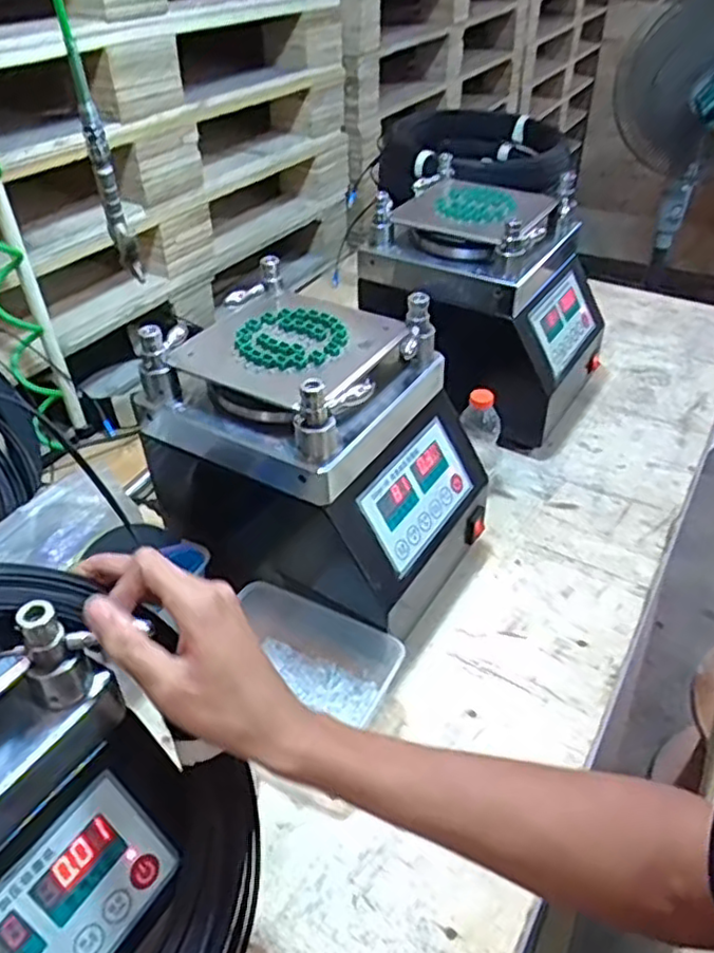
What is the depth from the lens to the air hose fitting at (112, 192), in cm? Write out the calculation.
Opposite edges: (86, 101), (140, 283)
Physical span across the view ≈ 20.6 cm
Apparent span = √((140 − 86)² + (283 − 101)²) = 190 px
Focal length ≈ 720 px
Depth = focal length × physical span / apparent span = 720 × 20.6 / 190 = 78.1 cm
